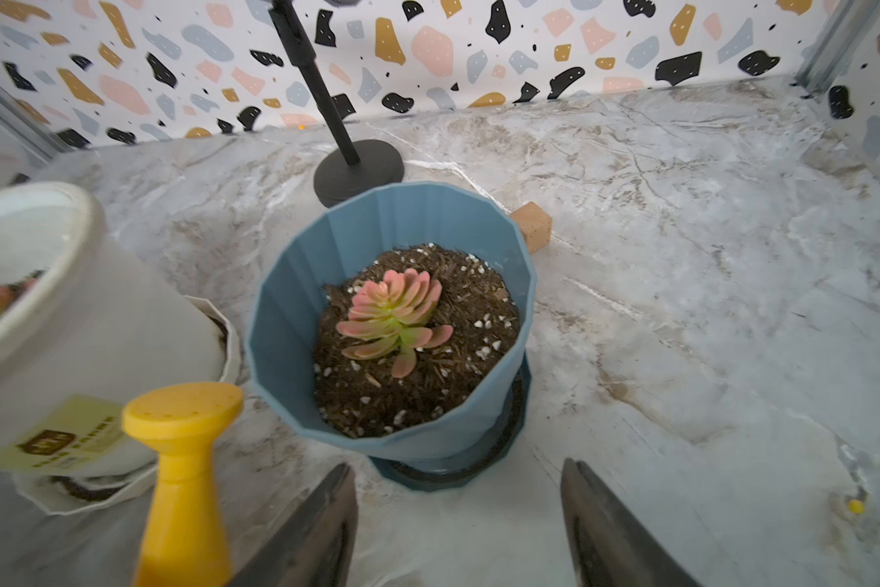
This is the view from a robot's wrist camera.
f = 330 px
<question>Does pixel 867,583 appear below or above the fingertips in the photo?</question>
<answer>below</answer>
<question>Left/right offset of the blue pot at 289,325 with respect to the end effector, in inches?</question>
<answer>4 in to the left</answer>
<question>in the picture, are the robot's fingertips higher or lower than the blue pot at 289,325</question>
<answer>lower</answer>
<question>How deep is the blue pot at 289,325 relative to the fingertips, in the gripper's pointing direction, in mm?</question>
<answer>89 mm</answer>
